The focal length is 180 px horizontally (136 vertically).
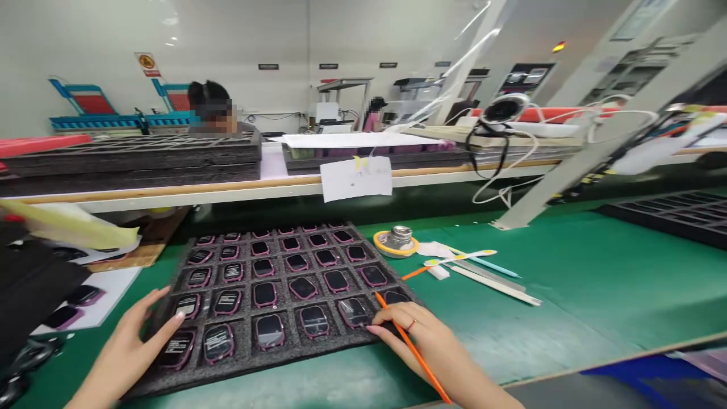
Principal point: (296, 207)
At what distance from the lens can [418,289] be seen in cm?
36.2

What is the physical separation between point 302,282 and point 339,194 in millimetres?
236

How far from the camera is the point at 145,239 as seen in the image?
0.495 meters

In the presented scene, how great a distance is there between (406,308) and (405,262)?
0.205 m

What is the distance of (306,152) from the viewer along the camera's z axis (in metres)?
0.348

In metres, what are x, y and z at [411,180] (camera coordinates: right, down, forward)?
(0.260, -0.080, 0.412)

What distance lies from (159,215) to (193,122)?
621 mm

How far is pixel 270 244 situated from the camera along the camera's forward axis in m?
0.447

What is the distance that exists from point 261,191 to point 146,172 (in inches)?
7.30

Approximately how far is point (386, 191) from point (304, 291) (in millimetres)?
292

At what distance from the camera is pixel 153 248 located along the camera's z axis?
18.36 inches

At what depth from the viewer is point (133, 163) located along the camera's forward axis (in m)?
0.283

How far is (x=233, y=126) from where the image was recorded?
2.884 ft

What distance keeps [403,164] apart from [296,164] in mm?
224

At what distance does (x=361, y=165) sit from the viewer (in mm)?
345

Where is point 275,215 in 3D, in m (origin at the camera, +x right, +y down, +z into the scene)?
(-0.085, 0.047, 0.718)

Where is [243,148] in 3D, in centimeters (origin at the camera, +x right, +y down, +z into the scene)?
(-8.6, -12.4, 29.4)

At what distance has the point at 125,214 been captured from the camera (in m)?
0.535
